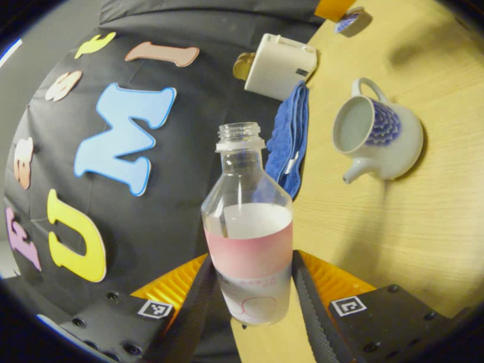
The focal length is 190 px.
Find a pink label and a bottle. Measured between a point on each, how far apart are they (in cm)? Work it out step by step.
Pink label: pixel (251, 258), depth ≈ 10.1 cm
Bottle: pixel (248, 204), depth ≈ 10.4 cm
Difference across the image ≈ 3.7 cm
Depth difference = 10.4 - 10.1 = 0.3 cm
Total distance = √(difference across the image² + depth difference²) = √(3.7² + 0.3²) = 3.7 cm
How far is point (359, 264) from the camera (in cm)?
17.2
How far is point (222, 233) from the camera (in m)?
0.103
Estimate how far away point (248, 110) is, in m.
0.570
